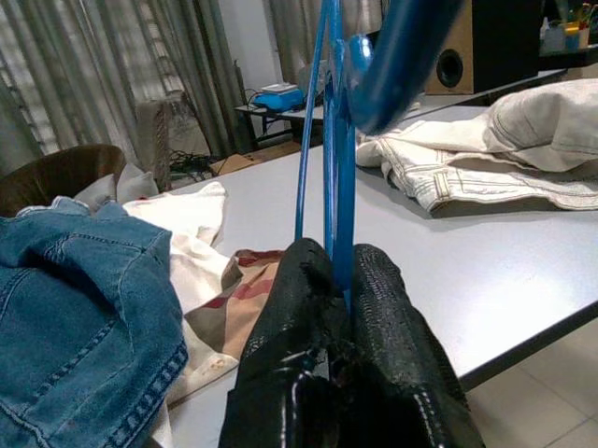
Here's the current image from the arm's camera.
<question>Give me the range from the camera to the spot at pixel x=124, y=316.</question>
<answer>About 23.9 centimeters</answer>
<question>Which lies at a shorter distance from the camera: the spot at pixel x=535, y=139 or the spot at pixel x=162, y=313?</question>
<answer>The spot at pixel x=162, y=313</answer>
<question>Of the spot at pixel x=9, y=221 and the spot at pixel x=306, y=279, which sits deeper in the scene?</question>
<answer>The spot at pixel x=9, y=221</answer>
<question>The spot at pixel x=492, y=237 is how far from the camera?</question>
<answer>About 37.5 centimeters</answer>
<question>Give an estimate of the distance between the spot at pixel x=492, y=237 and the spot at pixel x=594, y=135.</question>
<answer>About 15.8 centimeters</answer>
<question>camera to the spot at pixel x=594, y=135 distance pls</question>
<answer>About 39.4 centimeters</answer>
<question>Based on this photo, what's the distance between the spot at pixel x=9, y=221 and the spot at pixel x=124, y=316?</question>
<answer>About 21.3 centimeters</answer>
